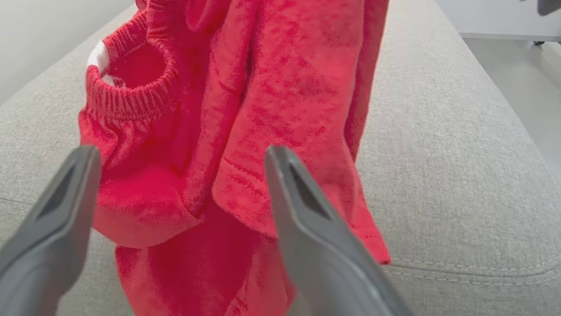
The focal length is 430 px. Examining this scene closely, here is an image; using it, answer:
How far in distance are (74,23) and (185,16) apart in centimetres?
96.7

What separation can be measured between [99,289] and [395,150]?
0.247 metres

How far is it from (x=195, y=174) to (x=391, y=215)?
0.163 m

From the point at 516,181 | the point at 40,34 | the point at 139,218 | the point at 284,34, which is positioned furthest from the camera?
the point at 40,34

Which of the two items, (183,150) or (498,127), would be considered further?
(498,127)

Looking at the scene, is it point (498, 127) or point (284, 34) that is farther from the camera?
point (498, 127)

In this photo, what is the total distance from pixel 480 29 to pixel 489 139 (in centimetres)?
114.5

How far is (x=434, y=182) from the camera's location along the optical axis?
331 mm

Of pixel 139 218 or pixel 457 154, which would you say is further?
pixel 457 154

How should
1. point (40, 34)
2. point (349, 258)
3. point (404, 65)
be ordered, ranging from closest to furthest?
point (349, 258) → point (404, 65) → point (40, 34)

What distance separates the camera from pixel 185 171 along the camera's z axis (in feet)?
0.662

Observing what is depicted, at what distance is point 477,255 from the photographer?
0.300 meters

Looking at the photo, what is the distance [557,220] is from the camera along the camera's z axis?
12.96 inches

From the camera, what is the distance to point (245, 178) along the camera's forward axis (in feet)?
0.565

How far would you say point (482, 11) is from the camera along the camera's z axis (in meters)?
1.344

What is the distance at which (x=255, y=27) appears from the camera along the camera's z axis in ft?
0.571

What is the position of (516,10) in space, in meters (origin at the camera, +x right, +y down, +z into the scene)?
(0.668, -0.425, 1.335)

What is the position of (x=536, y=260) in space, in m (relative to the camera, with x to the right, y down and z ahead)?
(0.158, 0.063, 0.304)

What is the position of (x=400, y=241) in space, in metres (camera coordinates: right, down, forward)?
(0.076, 0.053, 0.301)

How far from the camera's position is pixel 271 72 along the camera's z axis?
0.168 metres

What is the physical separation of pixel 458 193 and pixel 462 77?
19.1 cm

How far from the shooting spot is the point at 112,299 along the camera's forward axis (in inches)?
12.25

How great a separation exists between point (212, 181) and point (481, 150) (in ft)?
0.820
